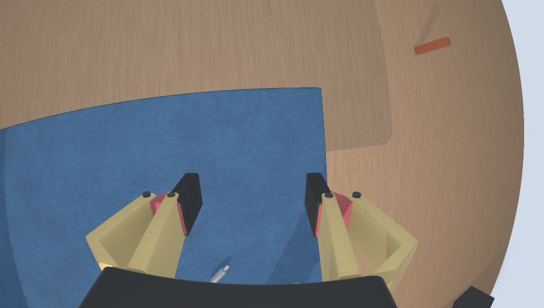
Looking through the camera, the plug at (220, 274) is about 12.9in away.
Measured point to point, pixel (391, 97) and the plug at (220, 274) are 49.2in apart.
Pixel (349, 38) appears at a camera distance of 42.1in.
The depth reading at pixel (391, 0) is 44.7in.
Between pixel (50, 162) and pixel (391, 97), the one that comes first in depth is pixel (50, 162).
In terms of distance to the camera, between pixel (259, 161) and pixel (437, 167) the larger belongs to pixel (437, 167).
